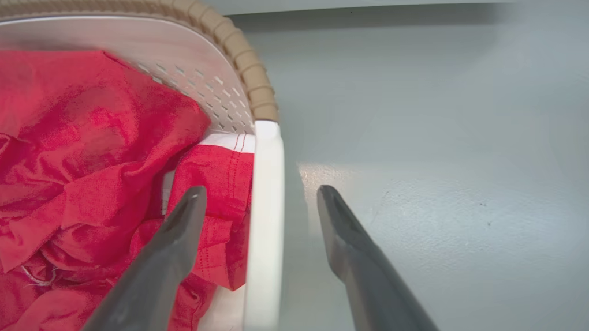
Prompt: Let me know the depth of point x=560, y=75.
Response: Looks like 0.236 m.

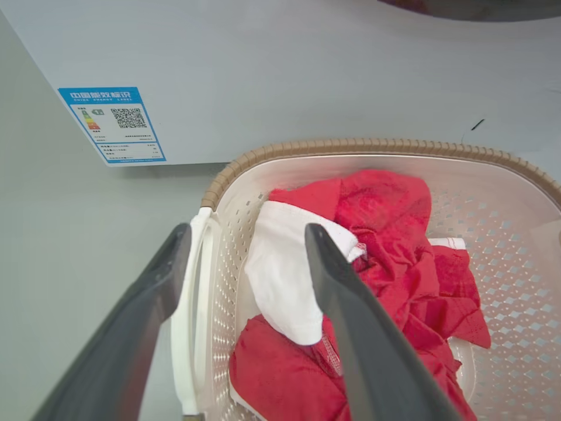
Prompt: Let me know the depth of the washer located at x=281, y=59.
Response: Looks like 0.256 m.

